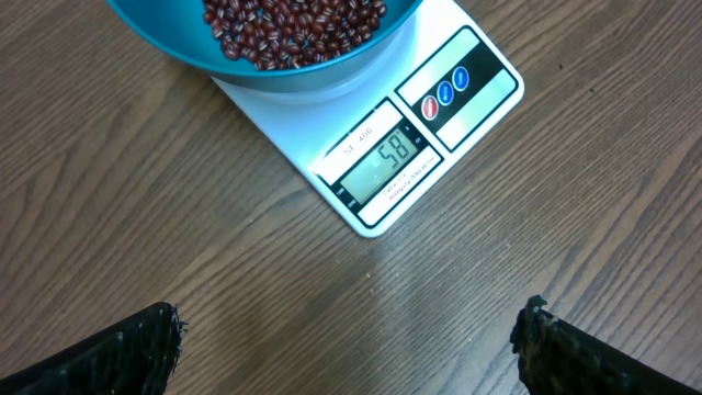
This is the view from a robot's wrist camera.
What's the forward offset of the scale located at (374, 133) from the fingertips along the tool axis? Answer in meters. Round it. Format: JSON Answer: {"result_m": 0.15}
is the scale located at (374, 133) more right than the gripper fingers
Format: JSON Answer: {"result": true}
